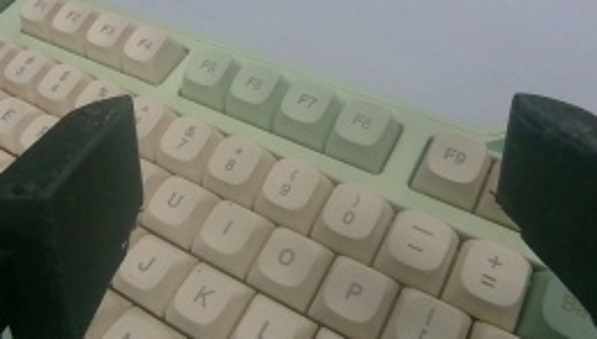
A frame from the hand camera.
Relative to pixel [568, 137], pixel [148, 65] is further back by 93 millimetres.
Comparing pixel [233, 227] with pixel [339, 17], the object at greater depth is pixel [339, 17].
The 3D distance between pixel [413, 162] and pixel [568, 137] comes to 70 millimetres.
